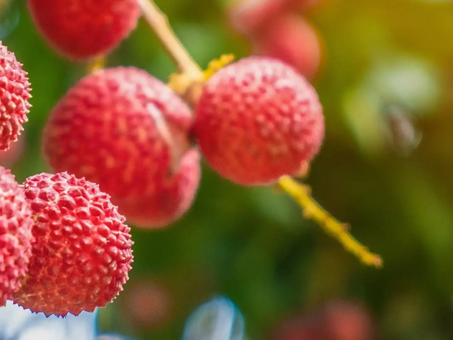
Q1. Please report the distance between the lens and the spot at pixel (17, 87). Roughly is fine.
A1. ~23 cm

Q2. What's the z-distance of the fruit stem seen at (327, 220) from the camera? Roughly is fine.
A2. ~29 cm

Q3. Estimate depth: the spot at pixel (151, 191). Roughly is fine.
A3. ~29 cm

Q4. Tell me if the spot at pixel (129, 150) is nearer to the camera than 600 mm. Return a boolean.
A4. True

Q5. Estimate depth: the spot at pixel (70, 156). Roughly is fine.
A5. ~29 cm

